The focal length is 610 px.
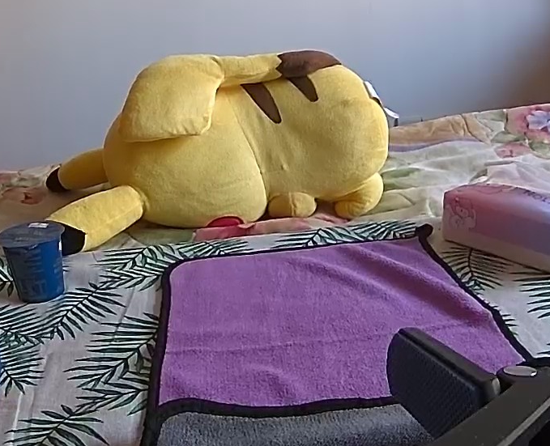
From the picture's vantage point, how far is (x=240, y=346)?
0.476m

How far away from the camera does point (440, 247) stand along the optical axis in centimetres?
64.1

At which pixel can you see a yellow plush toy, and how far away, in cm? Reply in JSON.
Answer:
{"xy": [249, 152], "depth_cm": 76.8}

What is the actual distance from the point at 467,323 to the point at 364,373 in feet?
0.368

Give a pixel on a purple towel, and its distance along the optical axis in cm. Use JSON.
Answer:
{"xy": [314, 322], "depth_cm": 50.5}

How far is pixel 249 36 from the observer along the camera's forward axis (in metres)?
1.715

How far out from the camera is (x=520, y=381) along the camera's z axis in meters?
0.096

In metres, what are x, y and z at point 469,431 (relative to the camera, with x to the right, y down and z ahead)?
(0.029, 0.030, 0.081)

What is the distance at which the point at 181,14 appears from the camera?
1666mm

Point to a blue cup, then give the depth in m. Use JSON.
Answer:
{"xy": [32, 261], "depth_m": 0.540}

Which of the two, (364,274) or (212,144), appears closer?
(364,274)

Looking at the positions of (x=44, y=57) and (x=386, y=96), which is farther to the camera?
(x=386, y=96)

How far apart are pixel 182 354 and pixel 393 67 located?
59.86 inches

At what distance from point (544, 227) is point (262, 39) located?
1.322 meters

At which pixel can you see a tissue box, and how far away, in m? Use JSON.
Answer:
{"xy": [517, 225], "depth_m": 0.579}

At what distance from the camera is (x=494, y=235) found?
604 millimetres

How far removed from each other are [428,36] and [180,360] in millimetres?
1584

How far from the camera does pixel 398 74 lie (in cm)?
180.6

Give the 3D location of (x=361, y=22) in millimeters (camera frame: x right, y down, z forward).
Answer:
(270, -597, 1735)

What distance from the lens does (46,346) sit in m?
0.482
